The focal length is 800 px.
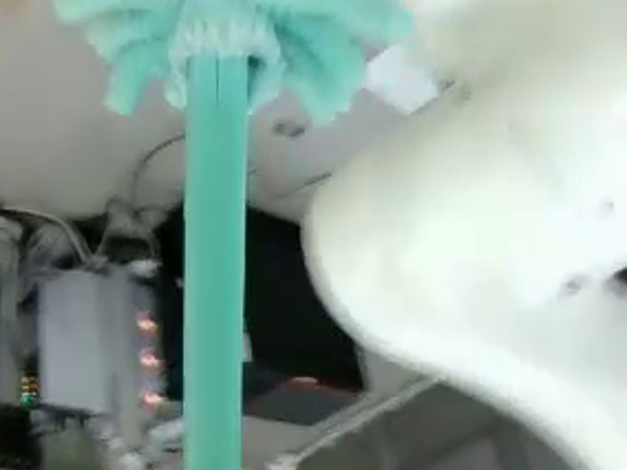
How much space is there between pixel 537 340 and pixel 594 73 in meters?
0.110

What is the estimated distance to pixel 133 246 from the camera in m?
2.093

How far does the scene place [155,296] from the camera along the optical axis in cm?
198.5

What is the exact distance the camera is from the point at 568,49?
314 mm

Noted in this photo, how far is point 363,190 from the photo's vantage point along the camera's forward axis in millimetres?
343

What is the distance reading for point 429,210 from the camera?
324 millimetres

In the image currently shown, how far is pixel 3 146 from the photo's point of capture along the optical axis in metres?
1.721

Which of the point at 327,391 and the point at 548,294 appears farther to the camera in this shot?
the point at 327,391

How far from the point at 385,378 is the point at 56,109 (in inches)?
76.32

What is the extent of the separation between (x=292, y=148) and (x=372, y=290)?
1613 mm

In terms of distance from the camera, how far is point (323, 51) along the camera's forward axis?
0.416ft

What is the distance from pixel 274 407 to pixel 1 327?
715mm

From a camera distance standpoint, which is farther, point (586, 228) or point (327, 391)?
point (327, 391)

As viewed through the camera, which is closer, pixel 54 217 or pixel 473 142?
pixel 473 142

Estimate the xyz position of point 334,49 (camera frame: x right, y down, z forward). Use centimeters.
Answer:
(0.4, -3.0, 12.8)

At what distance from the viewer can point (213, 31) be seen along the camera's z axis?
0.116 metres

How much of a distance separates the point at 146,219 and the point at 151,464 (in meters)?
0.629

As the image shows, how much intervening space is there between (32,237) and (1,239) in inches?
4.46

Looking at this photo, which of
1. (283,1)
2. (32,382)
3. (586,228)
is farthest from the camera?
(32,382)

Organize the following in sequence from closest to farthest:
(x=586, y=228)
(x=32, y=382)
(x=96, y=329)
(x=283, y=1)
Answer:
(x=283, y=1) → (x=586, y=228) → (x=32, y=382) → (x=96, y=329)

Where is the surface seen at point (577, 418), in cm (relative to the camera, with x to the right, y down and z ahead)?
(11.2, 7.4, 31.9)

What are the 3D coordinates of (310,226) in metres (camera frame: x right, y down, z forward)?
(-0.001, -0.004, 0.359)

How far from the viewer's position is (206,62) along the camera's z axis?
0.118 meters
